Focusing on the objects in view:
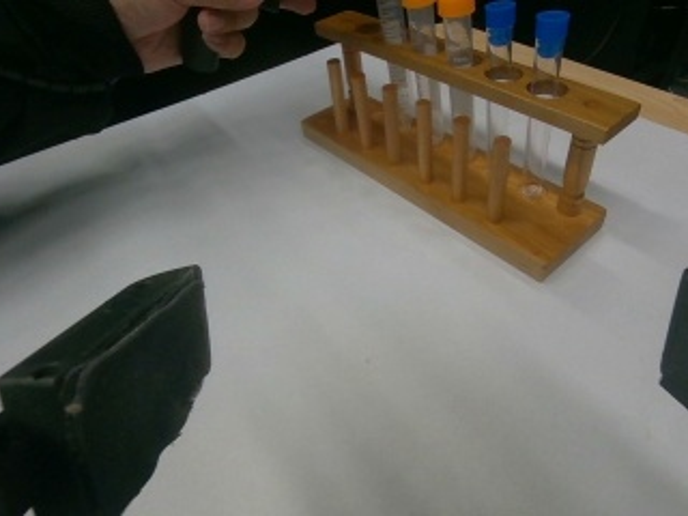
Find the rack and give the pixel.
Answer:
(469, 138)

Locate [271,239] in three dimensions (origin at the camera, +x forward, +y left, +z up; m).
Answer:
(0.319, 0.047, 0.012)

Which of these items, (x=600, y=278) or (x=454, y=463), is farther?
(x=600, y=278)

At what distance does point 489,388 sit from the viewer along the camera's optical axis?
0.22m

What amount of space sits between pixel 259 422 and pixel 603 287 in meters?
0.20

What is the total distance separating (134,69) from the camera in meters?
0.31

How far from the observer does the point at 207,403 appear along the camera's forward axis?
0.24 metres

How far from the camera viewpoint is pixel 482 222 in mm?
283

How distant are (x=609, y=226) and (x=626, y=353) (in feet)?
0.32

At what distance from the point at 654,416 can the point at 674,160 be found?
0.22 m

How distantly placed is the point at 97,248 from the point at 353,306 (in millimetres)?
189

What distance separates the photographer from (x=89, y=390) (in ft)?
0.20

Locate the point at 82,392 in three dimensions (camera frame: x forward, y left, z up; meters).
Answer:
(0.060, 0.032, -0.016)

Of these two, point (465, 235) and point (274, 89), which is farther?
point (274, 89)

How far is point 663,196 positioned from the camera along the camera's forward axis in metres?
0.30

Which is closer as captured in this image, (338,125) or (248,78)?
(338,125)

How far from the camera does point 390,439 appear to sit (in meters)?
0.21

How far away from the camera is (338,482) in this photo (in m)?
0.20
